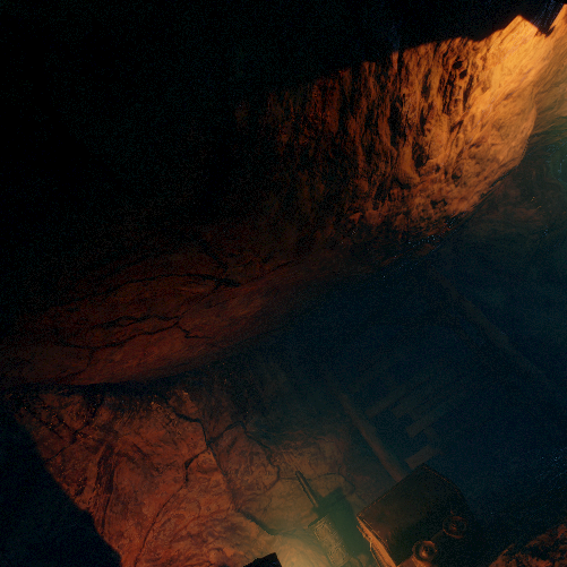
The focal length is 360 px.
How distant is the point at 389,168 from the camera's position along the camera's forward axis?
4570 millimetres

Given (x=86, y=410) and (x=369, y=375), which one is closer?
(x=86, y=410)

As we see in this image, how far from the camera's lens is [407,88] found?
419 centimetres

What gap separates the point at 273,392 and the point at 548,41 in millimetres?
8437

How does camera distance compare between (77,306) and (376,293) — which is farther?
(376,293)

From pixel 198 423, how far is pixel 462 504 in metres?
5.01

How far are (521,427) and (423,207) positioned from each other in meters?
5.79

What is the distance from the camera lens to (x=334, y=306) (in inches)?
376

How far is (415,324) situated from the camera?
331 inches

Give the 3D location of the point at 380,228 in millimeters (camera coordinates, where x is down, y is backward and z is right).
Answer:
(-804, -5487, 1421)

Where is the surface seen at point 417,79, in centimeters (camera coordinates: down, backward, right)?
(-224, -421, 146)

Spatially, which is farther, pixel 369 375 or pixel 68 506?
pixel 369 375

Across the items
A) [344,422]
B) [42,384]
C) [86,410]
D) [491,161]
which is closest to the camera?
[42,384]

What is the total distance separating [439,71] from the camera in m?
4.45

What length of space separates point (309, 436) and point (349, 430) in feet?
3.46

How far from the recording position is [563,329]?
8.42 metres

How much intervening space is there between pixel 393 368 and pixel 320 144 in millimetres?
8066

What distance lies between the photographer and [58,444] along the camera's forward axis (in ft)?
17.0

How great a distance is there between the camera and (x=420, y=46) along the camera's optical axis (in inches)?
157

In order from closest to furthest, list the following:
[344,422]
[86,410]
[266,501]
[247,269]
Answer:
[247,269]
[86,410]
[266,501]
[344,422]

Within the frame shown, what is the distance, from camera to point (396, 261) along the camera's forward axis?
7502 mm

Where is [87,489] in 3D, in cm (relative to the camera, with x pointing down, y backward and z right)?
(344, -569, -327)

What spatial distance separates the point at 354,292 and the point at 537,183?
469 centimetres
